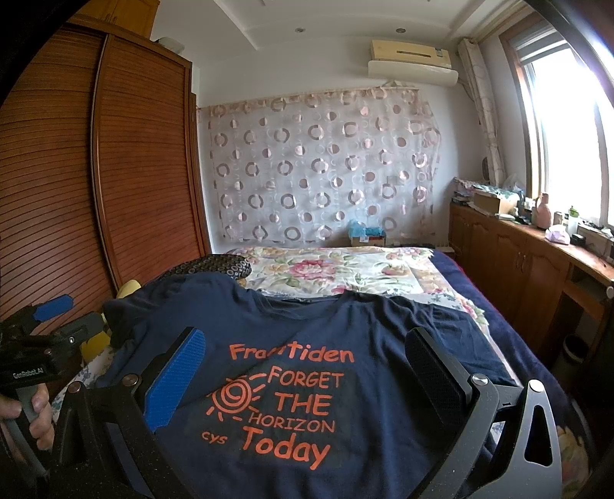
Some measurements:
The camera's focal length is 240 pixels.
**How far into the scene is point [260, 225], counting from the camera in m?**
2.23

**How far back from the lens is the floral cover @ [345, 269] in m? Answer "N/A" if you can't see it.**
1.27

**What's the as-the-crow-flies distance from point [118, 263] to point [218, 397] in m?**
0.82

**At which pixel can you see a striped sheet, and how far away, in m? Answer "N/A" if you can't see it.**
N/A

